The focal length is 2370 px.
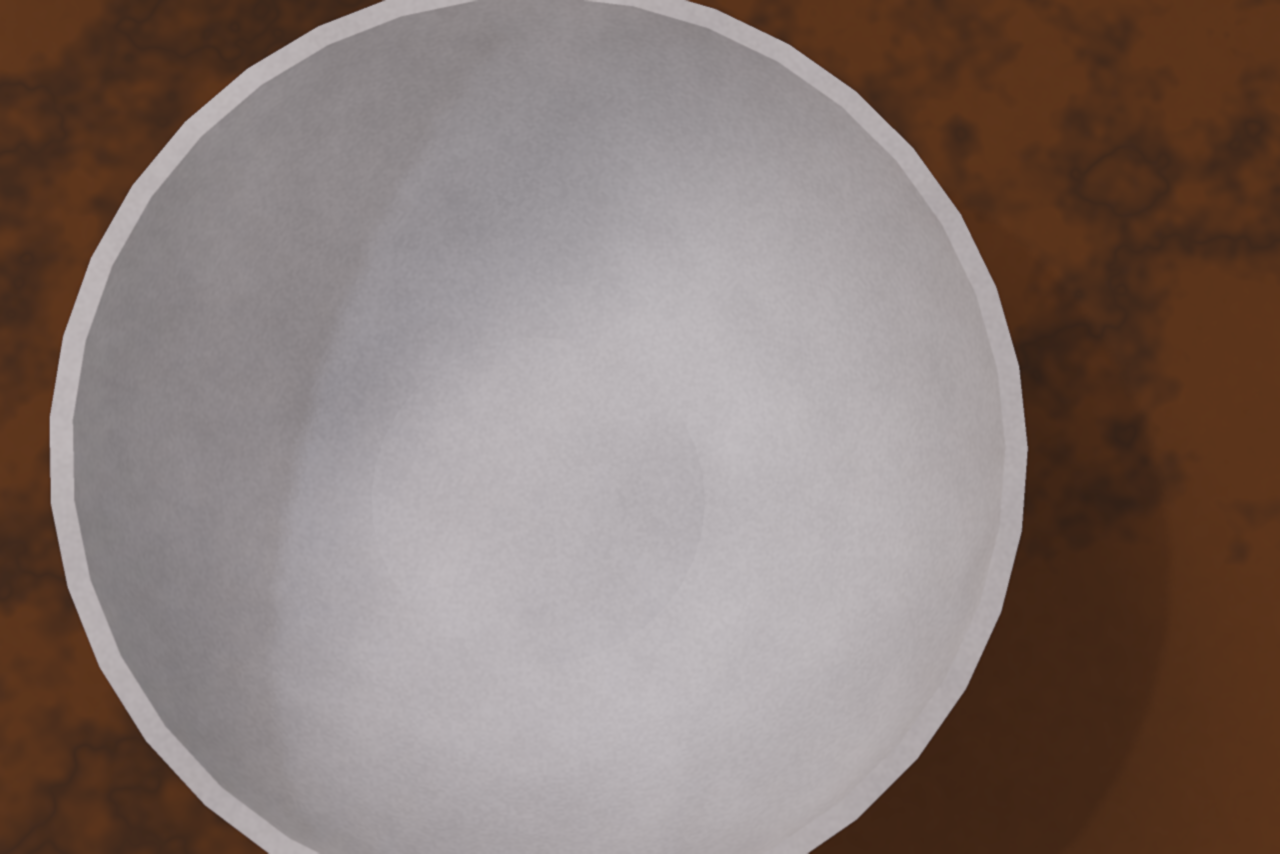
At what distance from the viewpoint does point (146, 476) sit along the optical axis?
13.22 inches

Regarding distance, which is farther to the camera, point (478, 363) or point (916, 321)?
point (478, 363)

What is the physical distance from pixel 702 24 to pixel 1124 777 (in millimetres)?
132

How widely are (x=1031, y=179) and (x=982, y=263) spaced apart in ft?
0.20

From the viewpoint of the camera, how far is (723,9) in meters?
0.39

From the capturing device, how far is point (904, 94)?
38.5 centimetres

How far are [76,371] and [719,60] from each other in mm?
100

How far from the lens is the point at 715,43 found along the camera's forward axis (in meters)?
0.33

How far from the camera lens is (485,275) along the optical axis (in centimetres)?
36.8

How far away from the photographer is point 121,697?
12.08 inches

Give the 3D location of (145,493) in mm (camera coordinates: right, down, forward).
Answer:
(-70, 9, 335)

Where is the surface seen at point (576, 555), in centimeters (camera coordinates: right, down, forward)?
(-1.0, 2.0, 36.2)

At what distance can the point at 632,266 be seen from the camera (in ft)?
1.21

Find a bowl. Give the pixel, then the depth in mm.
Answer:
(538, 440), 365 mm

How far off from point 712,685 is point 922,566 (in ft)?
0.12

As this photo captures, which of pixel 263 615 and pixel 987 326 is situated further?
pixel 263 615

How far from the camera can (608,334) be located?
36.9cm

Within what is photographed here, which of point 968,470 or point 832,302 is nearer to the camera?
point 968,470
